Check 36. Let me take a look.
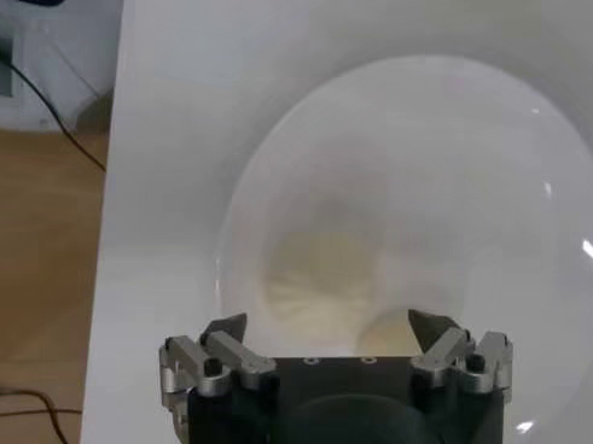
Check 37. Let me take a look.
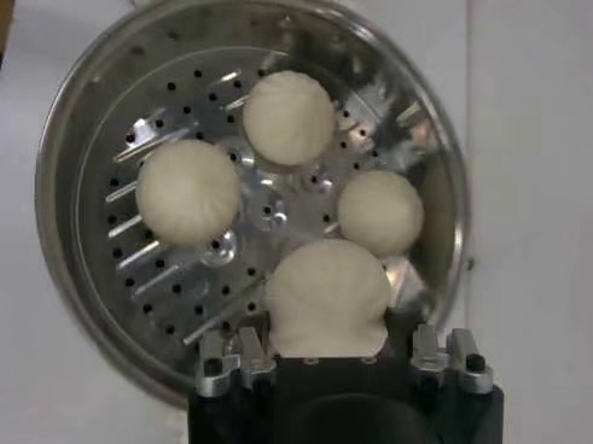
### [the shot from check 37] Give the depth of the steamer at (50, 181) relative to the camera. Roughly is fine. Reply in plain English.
The distance between the camera and the steamer at (50, 181) comes out to 232 millimeters.

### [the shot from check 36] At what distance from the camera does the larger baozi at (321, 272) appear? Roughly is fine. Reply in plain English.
The distance from the camera to the larger baozi at (321, 272) is 303 millimeters.

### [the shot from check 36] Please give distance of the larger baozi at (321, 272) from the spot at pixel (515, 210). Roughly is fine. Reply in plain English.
Measured point to point, the larger baozi at (321, 272) and the spot at pixel (515, 210) are 165 millimeters apart.

